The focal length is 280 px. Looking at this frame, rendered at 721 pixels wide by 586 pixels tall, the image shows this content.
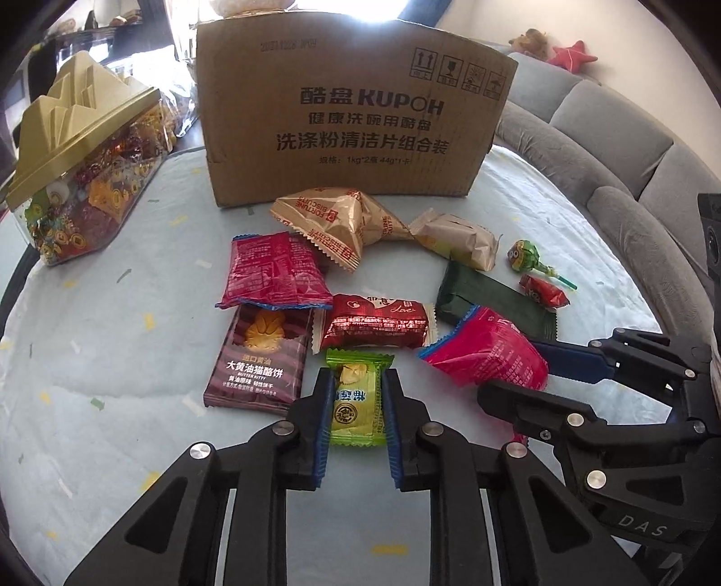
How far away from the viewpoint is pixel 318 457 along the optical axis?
0.234 ft

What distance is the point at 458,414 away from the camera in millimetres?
122

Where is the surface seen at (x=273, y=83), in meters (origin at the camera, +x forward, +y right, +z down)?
(0.122, -0.051, -0.135)

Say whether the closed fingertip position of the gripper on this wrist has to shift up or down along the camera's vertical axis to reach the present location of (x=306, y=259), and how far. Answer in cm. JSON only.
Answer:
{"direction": "up", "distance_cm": 5.9}

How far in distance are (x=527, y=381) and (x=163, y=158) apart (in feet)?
1.35

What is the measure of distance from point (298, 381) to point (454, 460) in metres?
0.07

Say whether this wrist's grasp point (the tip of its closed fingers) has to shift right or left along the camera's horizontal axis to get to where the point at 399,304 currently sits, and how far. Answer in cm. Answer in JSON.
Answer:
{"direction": "right", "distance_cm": 2.1}

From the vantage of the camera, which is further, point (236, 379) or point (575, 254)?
point (575, 254)

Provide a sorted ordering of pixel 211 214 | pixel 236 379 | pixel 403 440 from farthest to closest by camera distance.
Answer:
pixel 211 214 → pixel 236 379 → pixel 403 440

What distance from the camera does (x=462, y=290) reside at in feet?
0.51

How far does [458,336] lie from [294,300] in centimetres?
7.6

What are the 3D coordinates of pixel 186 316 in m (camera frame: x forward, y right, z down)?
(0.136, -0.097, 0.005)

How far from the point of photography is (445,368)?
0.377ft

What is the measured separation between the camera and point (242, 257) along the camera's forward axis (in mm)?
139

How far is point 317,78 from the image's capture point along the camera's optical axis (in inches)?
4.95

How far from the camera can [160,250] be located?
0.533ft

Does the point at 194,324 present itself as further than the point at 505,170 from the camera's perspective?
No

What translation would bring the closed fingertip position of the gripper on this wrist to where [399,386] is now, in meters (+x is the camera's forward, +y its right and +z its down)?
(-0.025, 0.017, -0.003)

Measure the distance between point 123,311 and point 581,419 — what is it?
0.785ft

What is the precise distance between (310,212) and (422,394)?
0.384 feet

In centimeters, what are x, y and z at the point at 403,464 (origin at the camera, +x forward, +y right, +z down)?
(6.9, 1.3, 4.5)

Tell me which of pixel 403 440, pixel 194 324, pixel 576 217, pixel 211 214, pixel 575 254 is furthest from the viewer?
pixel 576 217

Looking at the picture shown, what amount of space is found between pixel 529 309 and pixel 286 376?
153mm

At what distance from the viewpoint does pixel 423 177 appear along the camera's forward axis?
213 millimetres

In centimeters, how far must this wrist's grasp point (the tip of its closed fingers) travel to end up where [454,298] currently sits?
7.2

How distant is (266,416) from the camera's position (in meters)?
0.11

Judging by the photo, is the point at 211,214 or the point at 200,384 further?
the point at 211,214
